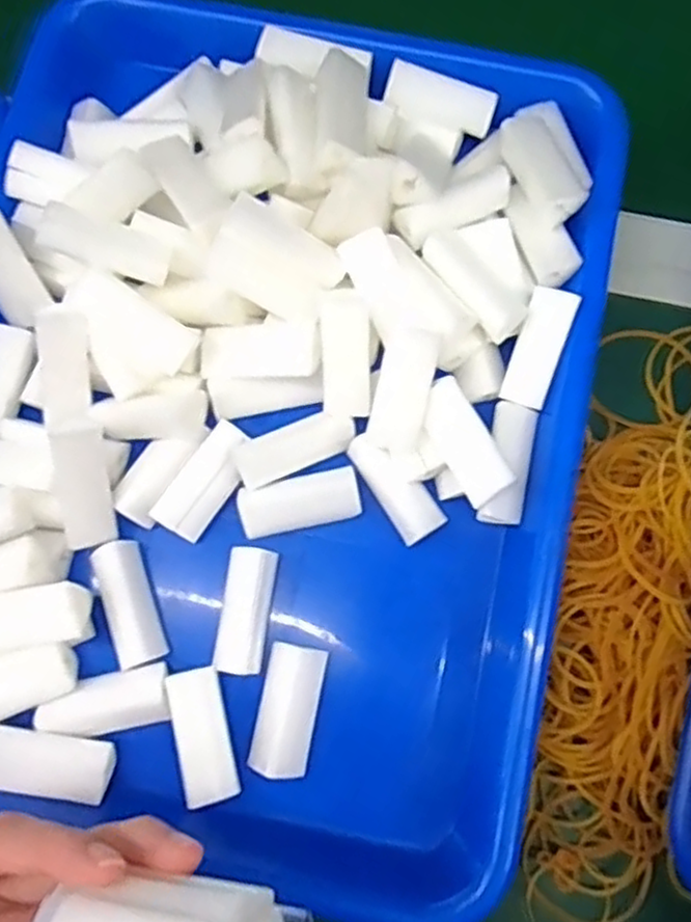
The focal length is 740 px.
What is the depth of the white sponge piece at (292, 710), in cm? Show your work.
Opposite edges: (300, 645), (273, 779)
True size ≈ 5.0 cm
Size in the image = sqrt((300 - 273)^2 + (779 - 645)^2) = 137 px
Distance = focal length * true size / size in the image = 740 * 5.0 / 137 = 27.0 cm
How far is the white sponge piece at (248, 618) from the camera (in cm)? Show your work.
Opposite edges: (256, 546), (234, 675)
True size ≈ 4.9 cm
Size in the image = sqrt((256 - 234)^2 + (675 - 546)^2) = 131 px
Distance = focal length * true size / size in the image = 740 * 4.9 / 131 = 27.7 cm
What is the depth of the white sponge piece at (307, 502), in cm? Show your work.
Opposite edges: (239, 515), (359, 490)
True size ≈ 4.8 cm
Size in the image = sqrt((359 - 239)^2 + (515 - 490)^2) = 123 px
Distance = focal length * true size / size in the image = 740 * 4.8 / 123 = 28.9 cm
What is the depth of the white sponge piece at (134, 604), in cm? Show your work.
Opposite edges: (109, 542), (147, 663)
True size ≈ 4.8 cm
Size in the image = sqrt((147 - 109)^2 + (663 - 542)^2) = 127 px
Distance = focal length * true size / size in the image = 740 * 4.8 / 127 = 28.0 cm
